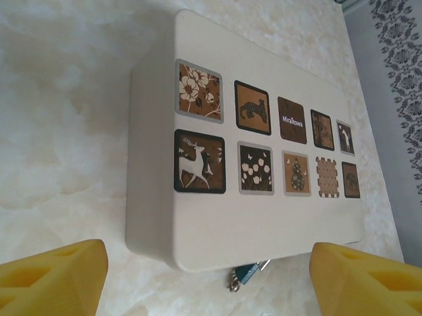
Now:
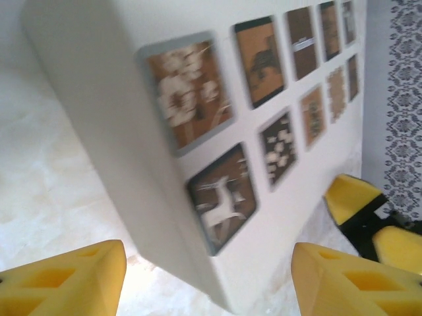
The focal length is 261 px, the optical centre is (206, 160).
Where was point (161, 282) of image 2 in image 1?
out of view
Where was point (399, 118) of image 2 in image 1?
out of view
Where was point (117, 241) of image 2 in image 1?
on the gripper
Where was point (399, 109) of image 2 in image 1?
out of view
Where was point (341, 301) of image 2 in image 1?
on the gripper
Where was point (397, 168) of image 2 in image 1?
out of view
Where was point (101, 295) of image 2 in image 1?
on the gripper
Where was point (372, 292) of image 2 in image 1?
on the gripper
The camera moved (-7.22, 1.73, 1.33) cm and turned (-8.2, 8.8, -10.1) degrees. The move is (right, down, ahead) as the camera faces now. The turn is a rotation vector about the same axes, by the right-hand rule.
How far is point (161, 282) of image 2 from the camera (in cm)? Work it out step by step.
Match in image 1: out of view, so can't triangulate
Depth ≈ 19.8 cm
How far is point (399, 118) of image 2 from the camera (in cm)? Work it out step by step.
Match in image 1: out of view, so can't triangulate
Depth ≈ 60.5 cm
